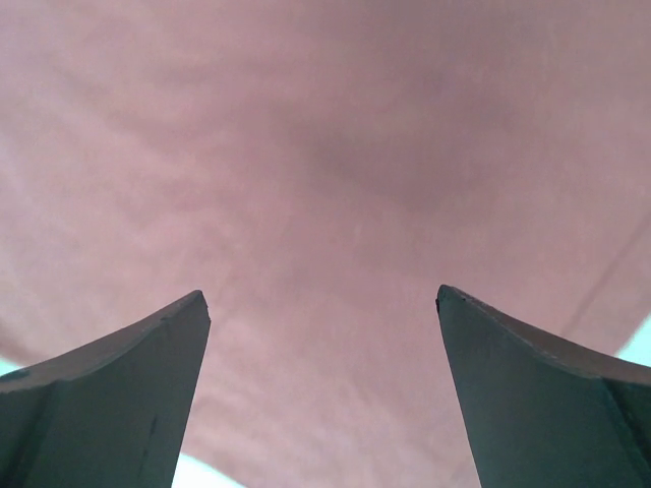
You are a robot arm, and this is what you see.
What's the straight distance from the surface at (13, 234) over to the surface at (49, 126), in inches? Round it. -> Best guess: 3 inches.
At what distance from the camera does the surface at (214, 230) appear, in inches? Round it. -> Estimated at 10 inches.
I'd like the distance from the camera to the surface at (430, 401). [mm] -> Roughly 249 millimeters.
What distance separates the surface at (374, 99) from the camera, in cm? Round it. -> About 21 centimeters from the camera.
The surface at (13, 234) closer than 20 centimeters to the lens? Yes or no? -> No
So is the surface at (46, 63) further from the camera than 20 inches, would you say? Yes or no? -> No
